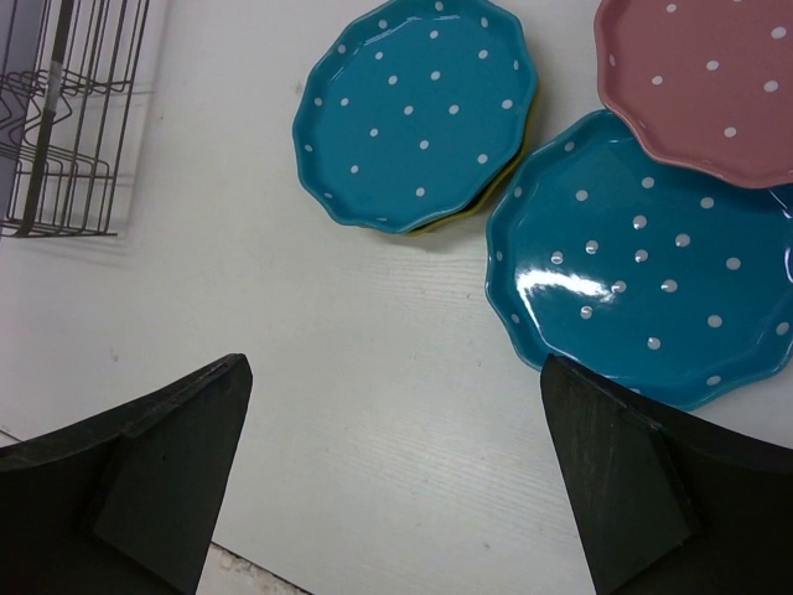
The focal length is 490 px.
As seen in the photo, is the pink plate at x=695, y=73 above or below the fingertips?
Above
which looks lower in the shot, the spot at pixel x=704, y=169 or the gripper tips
The gripper tips
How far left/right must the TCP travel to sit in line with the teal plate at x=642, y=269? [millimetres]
Right: 160 millimetres
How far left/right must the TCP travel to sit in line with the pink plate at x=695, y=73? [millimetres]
Right: 178 millimetres
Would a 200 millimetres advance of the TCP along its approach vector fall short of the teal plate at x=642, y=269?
No
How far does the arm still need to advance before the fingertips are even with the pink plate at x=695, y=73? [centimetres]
20.5 centimetres
